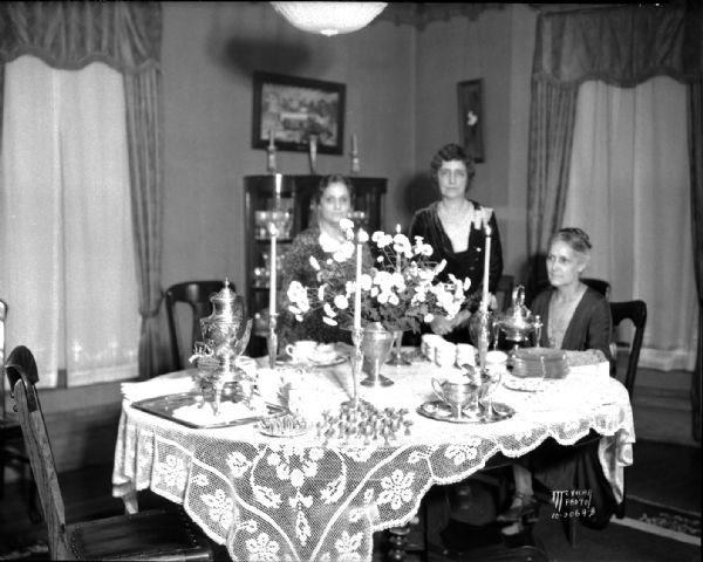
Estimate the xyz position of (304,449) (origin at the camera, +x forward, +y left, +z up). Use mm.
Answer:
(2639, 146, -518)

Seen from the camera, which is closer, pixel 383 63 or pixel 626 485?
pixel 626 485

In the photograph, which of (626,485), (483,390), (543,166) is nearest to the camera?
(483,390)

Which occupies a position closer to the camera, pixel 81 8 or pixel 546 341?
pixel 546 341

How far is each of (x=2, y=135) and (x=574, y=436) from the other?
144 inches

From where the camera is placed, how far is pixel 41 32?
499 centimetres

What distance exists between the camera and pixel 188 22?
5762 millimetres

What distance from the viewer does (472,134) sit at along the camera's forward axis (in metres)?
6.39

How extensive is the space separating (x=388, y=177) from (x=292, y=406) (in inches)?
172

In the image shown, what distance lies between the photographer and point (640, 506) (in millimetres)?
4648

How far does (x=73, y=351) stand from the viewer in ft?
17.6

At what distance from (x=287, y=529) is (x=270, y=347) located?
873 mm

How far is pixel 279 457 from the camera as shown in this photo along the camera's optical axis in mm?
2641

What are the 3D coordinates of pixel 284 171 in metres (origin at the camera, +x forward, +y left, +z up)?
(6.38, 0.50, 0.82)

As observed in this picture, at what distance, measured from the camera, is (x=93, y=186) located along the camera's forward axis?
5.36m

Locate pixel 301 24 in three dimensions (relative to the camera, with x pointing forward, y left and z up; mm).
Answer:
(3545, 206, 1064)

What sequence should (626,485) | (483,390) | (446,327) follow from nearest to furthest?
1. (483,390)
2. (446,327)
3. (626,485)

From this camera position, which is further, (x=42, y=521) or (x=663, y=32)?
(x=663, y=32)

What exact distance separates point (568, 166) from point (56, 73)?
343cm

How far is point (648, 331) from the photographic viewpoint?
5.97m

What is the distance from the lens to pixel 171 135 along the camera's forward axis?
5727 millimetres

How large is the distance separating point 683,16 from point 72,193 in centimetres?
403

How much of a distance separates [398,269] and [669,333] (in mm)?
3360
